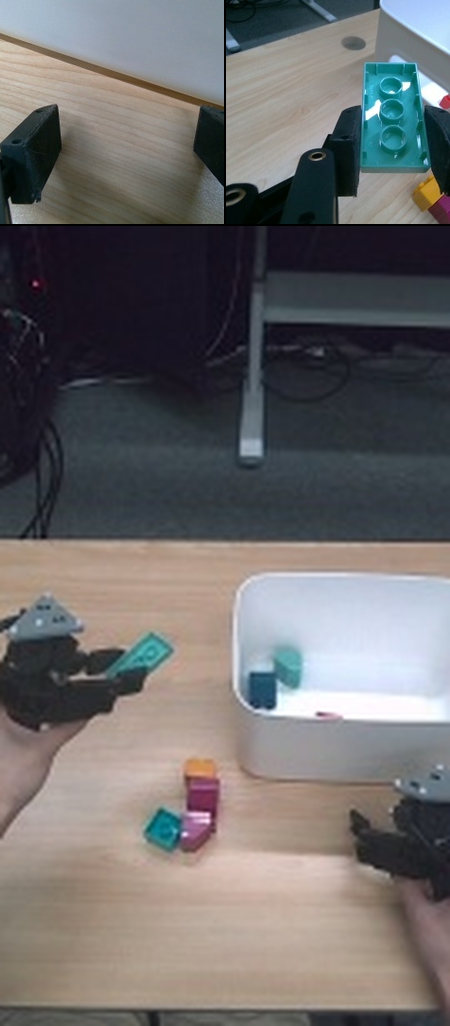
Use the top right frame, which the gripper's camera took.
Q1. Check: point column 231, row 158 nearer than 60 centimetres to camera?
1. No 2. Yes
A1. 2

Q2. I need to know which of the yellow block at column 427, row 193 and point column 239, row 133 is farther from the camera.
1. point column 239, row 133 2. the yellow block at column 427, row 193
A2. 1

Q3. Can you tell how far the brick at column 392, row 119 is from the camera?
1. 16.3 centimetres 2. 4.8 centimetres 3. 8.8 centimetres 4. 2.6 centimetres
A3. 3

